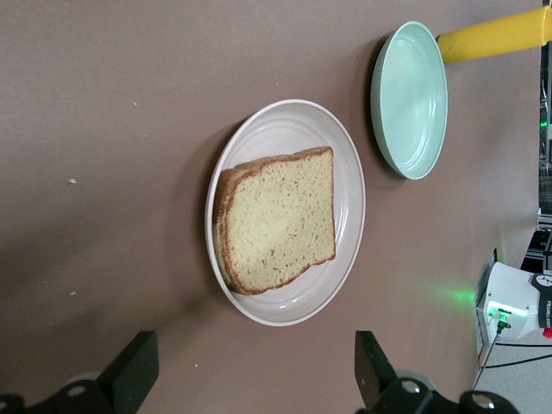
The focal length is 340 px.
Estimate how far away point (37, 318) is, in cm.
18.7
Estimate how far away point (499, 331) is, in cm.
84.6
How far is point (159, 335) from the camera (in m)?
0.240
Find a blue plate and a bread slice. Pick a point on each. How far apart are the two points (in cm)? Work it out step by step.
Blue plate: pixel (409, 99), depth ~ 46.1 cm
Bread slice: pixel (274, 223), depth ~ 27.7 cm
Difference across the image ~ 24.7 cm
Depth difference = 46.1 - 27.7 = 18.4 cm
Distance = sqrt(difference across the image**2 + depth difference**2) = sqrt(24.7**2 + 18.4**2) = 30.8 cm
